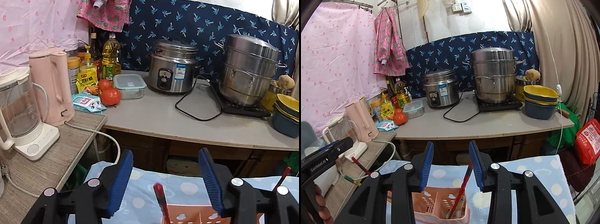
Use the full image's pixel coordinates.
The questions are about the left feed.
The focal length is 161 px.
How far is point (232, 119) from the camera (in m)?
0.685
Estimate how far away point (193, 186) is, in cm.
40.0
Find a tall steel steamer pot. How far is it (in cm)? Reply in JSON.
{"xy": [250, 69], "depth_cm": 61.4}
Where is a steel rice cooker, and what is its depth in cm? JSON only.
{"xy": [172, 66], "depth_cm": 73.3}
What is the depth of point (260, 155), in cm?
72.9
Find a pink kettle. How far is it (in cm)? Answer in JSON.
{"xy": [51, 86], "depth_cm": 38.9}
